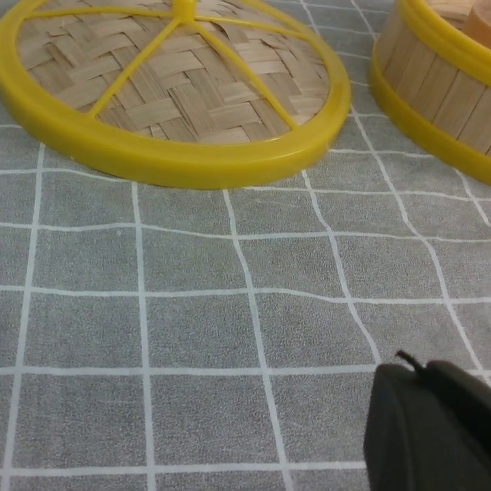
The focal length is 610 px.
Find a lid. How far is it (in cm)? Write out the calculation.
Pixel: (187, 70)
Edge pixels: (27, 71), (326, 71)
Size in pixels = 326 - 27 = 299 px
Actual size ≈ 18.4 cm
Distance from the camera = focal length * actual size / size in pixels = 610 * 18.4 / 299 = 37.5 cm
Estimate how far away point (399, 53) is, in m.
0.390
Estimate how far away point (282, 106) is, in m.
0.348
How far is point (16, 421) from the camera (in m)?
0.216
